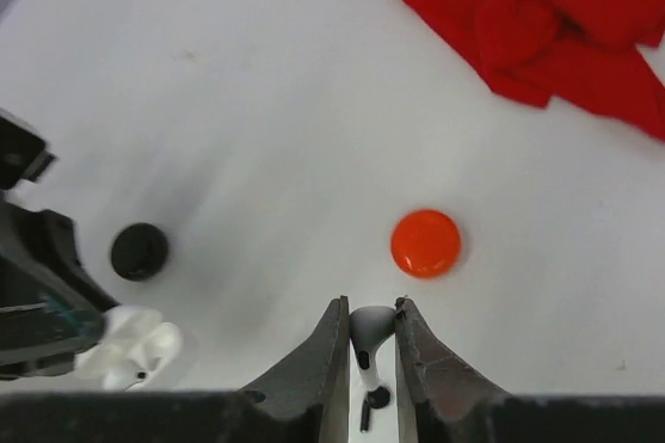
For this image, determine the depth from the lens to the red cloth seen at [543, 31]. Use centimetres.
That's 31.8cm.
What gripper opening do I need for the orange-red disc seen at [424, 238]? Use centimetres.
The orange-red disc seen at [424, 238]: about 4.7cm.
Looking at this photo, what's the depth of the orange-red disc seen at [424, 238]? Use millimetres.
Somewhere near 315mm.
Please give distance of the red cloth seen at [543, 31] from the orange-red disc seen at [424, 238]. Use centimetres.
Approximately 16.5cm.
